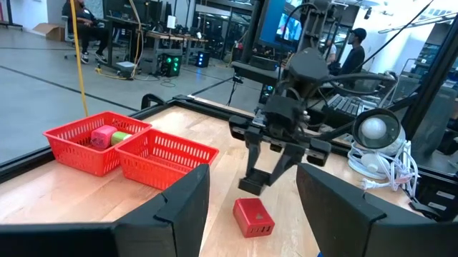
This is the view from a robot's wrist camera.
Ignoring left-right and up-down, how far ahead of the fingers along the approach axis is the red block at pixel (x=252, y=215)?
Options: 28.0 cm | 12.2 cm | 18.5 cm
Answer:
18.5 cm
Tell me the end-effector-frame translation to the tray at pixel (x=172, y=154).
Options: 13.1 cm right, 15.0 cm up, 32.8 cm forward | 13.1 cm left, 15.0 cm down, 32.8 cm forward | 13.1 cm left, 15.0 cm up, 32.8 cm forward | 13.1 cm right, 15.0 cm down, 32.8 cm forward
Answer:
13.1 cm left, 15.0 cm down, 32.8 cm forward
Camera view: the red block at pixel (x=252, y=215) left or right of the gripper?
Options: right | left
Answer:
right
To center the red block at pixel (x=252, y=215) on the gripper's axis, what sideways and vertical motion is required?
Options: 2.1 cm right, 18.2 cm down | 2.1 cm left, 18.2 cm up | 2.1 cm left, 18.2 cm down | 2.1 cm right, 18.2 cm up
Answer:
2.1 cm right, 18.2 cm down
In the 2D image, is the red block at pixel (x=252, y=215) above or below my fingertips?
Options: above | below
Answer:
below
